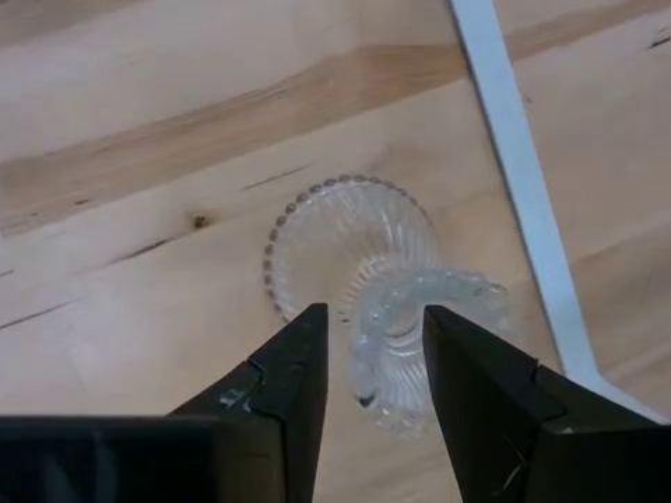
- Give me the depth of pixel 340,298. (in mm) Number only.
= 180
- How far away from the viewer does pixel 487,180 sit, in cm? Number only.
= 18.1
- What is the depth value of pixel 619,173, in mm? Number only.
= 191
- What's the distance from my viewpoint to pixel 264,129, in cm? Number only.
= 16.3
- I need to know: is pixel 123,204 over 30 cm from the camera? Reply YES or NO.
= NO.
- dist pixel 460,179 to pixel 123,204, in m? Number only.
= 0.127
